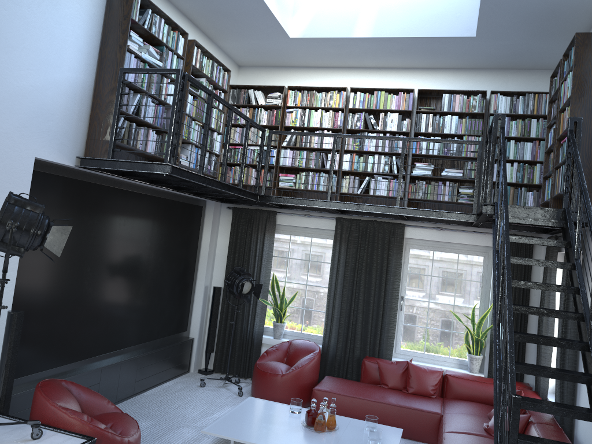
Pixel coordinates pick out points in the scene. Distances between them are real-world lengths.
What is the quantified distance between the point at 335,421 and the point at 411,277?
257 cm

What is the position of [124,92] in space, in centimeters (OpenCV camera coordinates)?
(-160, -102, 478)

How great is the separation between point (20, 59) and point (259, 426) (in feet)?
12.3

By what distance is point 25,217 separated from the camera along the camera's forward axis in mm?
3186

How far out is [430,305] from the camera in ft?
22.3

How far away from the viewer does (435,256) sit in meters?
6.84

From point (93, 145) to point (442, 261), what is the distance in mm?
4545

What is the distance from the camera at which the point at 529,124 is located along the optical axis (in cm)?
629

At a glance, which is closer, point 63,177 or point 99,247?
point 63,177

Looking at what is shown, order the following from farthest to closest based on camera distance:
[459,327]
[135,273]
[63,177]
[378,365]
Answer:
[459,327]
[378,365]
[135,273]
[63,177]

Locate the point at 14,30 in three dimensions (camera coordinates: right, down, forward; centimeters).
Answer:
(-212, -129, 386)

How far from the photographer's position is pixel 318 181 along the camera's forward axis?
697 cm

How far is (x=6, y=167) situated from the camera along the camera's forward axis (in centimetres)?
390

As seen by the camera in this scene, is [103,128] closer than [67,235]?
No

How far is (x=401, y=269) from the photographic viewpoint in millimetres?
6758

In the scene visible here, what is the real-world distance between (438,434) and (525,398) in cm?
237

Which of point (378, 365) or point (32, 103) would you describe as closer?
point (32, 103)

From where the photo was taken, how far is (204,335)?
746 cm

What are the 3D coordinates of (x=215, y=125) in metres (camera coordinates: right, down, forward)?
(-1.04, -0.98, 6.58)

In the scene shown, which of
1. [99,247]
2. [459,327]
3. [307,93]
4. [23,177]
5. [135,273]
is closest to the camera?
[23,177]

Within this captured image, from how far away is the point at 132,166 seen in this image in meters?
4.46

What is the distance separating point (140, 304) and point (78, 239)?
1.42m

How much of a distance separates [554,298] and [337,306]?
2618 mm
